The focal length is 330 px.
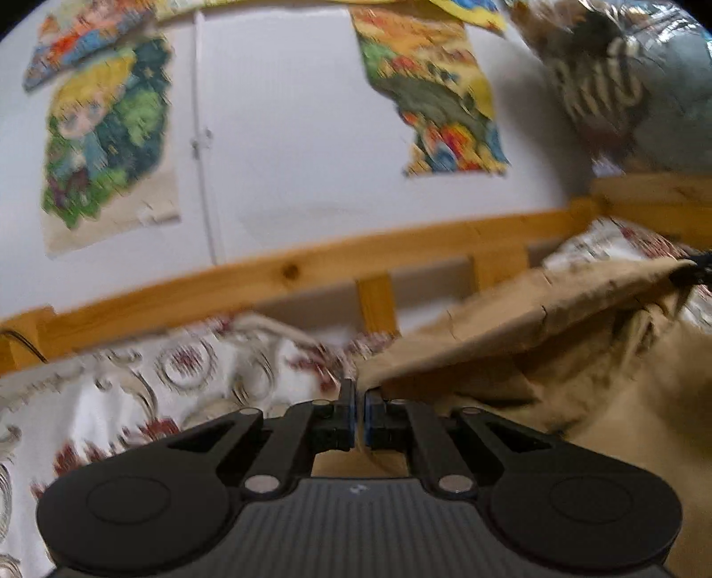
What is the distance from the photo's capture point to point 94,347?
13.07 inches

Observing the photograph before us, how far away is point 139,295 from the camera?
0.358 m

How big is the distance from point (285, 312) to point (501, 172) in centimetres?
47.4

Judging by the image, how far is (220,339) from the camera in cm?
34.4

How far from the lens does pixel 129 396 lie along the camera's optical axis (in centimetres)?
23.0

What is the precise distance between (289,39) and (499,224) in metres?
0.478

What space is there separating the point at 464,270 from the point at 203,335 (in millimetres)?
384

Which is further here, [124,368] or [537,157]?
[537,157]

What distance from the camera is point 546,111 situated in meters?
0.564

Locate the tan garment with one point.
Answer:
(525, 329)

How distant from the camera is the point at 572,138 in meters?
0.590

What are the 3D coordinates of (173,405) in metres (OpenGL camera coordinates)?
(-0.165, -0.086, -0.248)

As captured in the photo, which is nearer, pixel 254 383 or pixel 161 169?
pixel 254 383

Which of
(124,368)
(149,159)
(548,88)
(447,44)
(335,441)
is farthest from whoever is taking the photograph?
(548,88)

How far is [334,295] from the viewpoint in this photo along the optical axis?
447 mm

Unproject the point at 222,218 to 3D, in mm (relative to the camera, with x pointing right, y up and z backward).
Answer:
(-202, 131, -439)

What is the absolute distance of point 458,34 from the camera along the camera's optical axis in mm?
488

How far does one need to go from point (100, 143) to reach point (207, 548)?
1.921 feet

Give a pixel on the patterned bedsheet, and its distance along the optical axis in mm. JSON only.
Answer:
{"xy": [147, 391], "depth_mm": 245}
